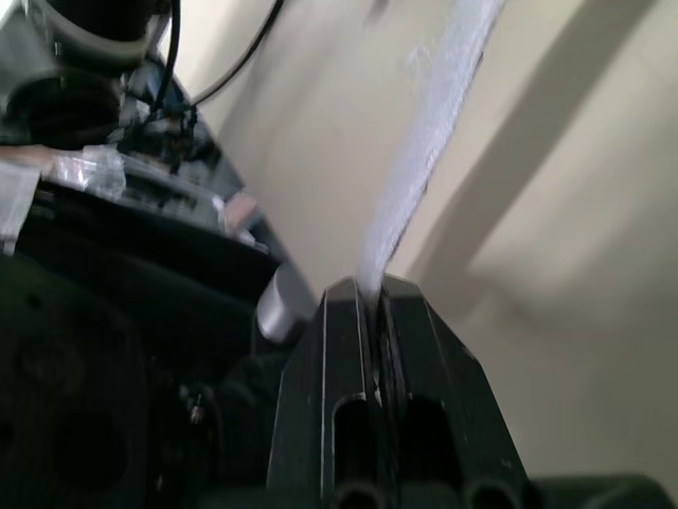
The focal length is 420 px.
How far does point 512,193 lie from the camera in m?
0.103

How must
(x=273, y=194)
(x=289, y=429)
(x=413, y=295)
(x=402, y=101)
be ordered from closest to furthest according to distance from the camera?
(x=289, y=429), (x=413, y=295), (x=402, y=101), (x=273, y=194)

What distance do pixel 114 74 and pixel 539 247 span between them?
0.270 metres

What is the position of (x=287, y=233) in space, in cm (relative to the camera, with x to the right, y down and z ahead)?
(-2.3, -0.9, 17.9)

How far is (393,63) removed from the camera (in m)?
0.155

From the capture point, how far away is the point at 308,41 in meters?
0.214

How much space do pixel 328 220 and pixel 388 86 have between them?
2.14 inches

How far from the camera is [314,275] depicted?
157mm

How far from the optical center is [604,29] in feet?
0.316

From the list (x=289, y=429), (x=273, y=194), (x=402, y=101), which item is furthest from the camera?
(x=273, y=194)

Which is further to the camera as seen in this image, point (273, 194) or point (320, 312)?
point (273, 194)

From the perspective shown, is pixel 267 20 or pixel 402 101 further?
pixel 267 20

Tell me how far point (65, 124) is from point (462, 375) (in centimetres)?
28.3

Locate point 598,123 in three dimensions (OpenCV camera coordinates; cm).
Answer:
(5.8, -3.0, 9.2)

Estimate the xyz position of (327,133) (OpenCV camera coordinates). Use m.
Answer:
(-0.005, -0.052, 0.177)

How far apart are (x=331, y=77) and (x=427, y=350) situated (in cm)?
15.3

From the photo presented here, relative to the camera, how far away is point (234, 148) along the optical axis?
25.2 centimetres

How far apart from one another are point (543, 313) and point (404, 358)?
4.0 cm

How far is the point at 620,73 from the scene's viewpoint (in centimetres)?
9.1

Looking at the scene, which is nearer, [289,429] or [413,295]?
[289,429]

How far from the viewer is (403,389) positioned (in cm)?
6.4

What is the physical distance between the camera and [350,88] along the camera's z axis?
0.173 metres

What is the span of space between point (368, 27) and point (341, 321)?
14.8cm
